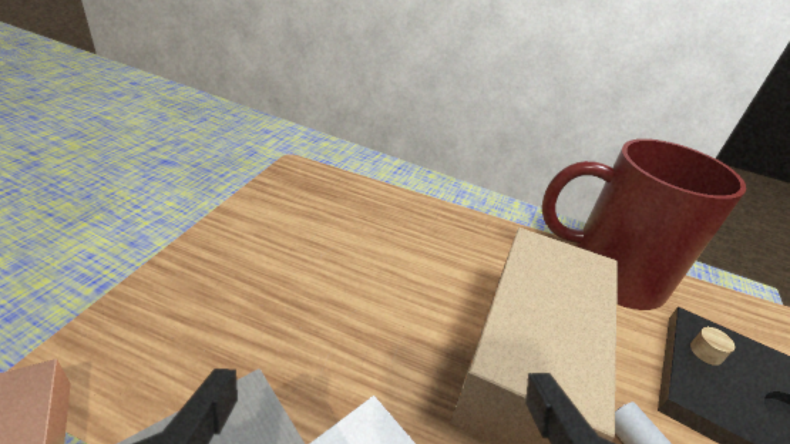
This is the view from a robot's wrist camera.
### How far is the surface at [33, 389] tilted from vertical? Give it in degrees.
90°

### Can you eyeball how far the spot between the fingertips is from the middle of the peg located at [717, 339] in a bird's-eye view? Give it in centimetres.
22.7 centimeters

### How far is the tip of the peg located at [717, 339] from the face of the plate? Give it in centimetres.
1.3 centimeters

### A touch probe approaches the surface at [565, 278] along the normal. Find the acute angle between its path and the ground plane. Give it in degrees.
90°

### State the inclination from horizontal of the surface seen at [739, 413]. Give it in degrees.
0°

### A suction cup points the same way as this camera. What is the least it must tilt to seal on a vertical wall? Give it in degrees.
38°

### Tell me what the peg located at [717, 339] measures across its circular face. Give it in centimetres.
1.8 centimeters

